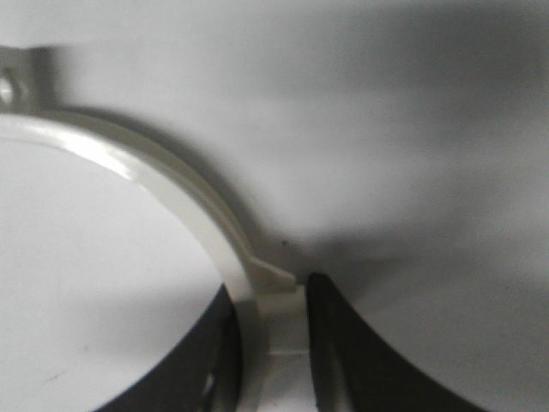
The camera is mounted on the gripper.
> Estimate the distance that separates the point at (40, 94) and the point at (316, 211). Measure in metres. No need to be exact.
0.08 metres
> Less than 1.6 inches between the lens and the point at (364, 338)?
No
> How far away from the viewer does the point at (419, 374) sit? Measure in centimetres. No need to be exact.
7 centimetres from the camera.
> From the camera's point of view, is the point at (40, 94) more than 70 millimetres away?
Yes
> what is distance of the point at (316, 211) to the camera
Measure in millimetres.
I'd say 118 millimetres.
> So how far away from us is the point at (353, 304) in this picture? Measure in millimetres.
124 millimetres, roughly.
